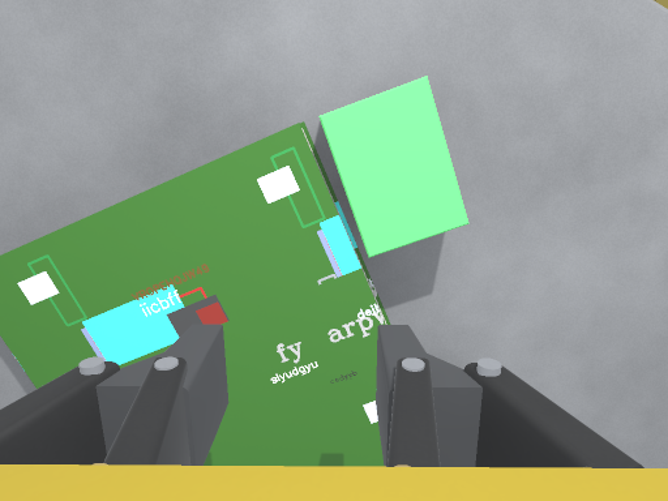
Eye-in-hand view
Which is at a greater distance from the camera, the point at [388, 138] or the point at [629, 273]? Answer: the point at [629, 273]
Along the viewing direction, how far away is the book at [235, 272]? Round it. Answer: 7 inches
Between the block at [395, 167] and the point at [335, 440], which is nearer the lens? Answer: the block at [395, 167]
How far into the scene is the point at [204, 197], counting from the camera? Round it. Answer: 6 inches
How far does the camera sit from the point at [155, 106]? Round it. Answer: 7 inches
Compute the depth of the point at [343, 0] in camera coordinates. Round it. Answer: 7 inches
